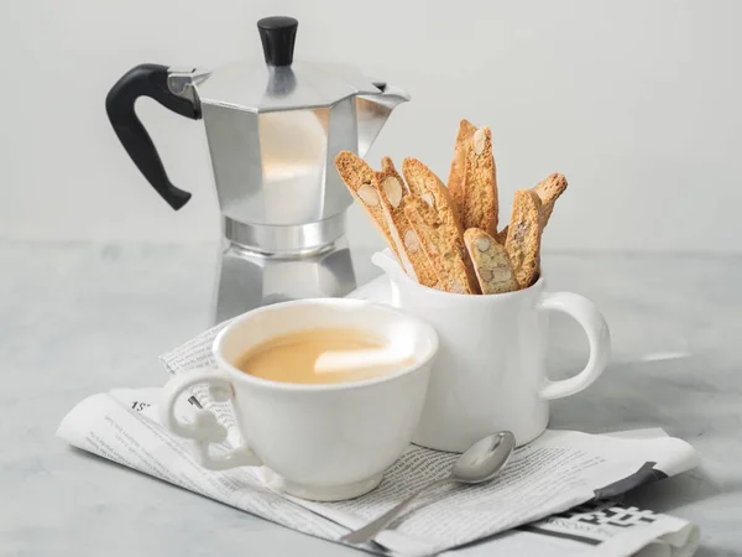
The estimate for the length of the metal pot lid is 0.100 m.
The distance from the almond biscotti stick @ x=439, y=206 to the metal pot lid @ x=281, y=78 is 0.155 m.
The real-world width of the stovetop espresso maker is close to 0.145 m.
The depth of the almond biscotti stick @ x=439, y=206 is 0.861 m.
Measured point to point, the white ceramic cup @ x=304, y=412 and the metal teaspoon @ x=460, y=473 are 0.087 m apart.
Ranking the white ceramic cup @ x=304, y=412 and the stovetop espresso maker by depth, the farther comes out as the stovetop espresso maker.
